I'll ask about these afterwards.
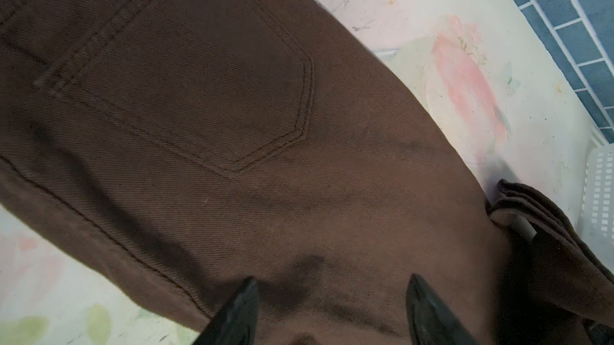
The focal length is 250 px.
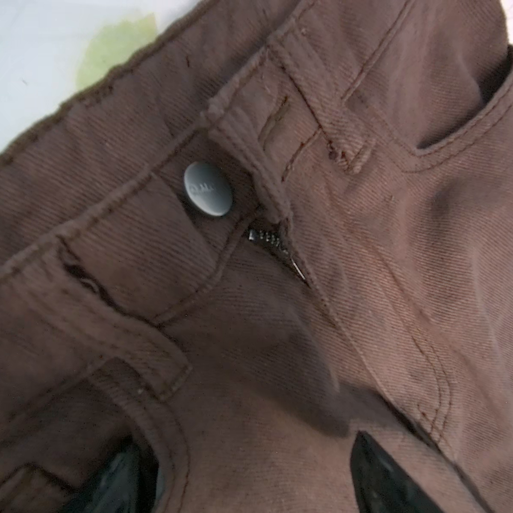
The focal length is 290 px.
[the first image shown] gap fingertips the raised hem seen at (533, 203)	0.327m
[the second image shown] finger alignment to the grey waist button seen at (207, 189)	left by 0.011m, up by 0.071m
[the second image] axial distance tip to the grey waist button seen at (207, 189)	0.029m
